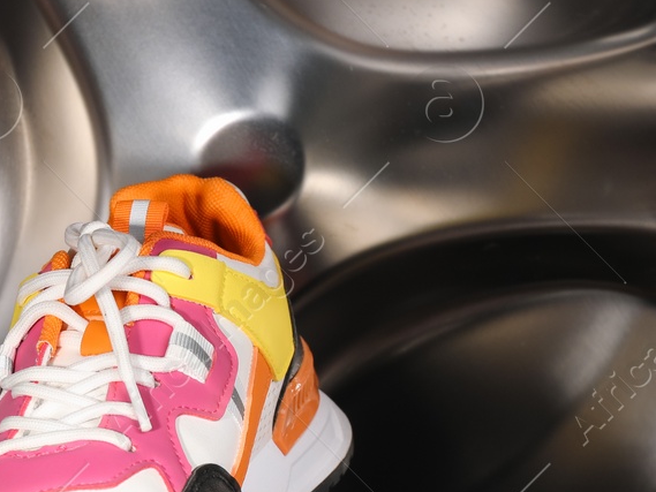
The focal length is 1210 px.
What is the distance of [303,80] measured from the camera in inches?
35.9

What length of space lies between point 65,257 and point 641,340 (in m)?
0.41

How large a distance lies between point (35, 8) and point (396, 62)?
0.26 meters

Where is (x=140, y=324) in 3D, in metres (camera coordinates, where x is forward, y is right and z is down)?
(0.65, -0.10, 0.04)

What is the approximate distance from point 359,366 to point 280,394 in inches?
7.9

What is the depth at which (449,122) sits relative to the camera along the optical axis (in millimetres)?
908

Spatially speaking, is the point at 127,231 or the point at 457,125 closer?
the point at 127,231

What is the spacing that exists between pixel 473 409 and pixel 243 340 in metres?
0.26

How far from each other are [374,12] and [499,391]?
0.95 ft

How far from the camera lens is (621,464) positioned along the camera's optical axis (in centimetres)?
84

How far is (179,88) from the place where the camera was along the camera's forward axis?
2.95 feet

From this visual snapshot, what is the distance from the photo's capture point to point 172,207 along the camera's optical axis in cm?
77

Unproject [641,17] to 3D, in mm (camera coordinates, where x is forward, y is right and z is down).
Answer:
(842, 207, -151)

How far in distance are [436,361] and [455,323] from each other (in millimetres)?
32

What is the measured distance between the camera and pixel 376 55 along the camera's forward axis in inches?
35.7

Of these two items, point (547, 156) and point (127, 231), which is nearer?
point (127, 231)

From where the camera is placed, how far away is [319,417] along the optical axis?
787 mm

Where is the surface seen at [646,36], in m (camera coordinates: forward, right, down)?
(0.84, 0.21, -0.14)

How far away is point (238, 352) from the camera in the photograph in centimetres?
68

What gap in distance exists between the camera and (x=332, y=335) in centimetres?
93
